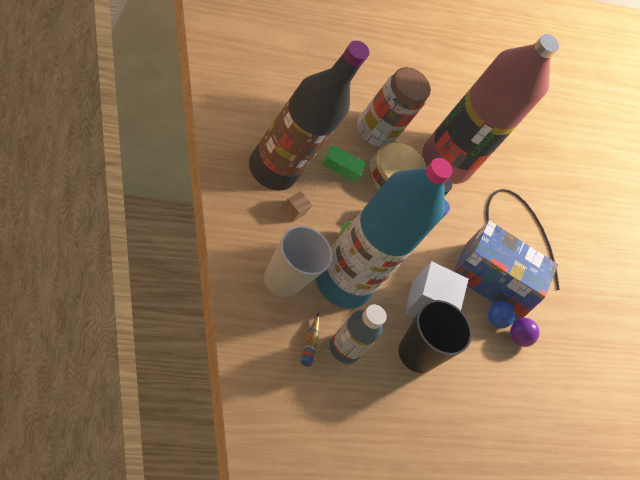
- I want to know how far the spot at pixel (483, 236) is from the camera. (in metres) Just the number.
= 2.53
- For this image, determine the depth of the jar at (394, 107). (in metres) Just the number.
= 2.54
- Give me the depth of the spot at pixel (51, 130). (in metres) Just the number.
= 2.33
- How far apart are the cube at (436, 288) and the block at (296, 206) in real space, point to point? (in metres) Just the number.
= 0.23
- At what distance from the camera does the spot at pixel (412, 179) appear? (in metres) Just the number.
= 2.26
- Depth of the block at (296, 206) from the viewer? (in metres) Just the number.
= 2.48
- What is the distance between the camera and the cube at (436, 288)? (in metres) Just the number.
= 2.46
